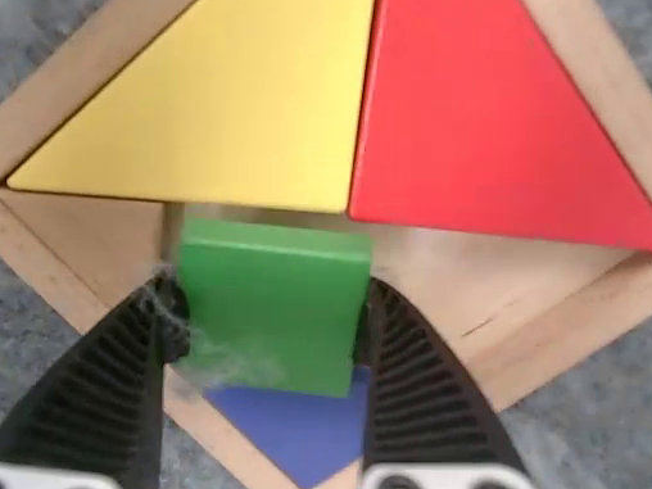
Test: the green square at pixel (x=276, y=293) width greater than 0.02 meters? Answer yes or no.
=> Yes.
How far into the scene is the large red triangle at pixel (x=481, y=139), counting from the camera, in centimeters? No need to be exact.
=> 12 centimeters, roughly.
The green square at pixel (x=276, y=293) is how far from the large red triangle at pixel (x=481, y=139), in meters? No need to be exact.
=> I get 0.05 meters.
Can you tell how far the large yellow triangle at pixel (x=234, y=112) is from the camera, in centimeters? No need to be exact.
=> It's 11 centimeters away.
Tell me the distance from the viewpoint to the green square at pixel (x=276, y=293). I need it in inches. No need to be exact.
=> I'd say 4 inches.
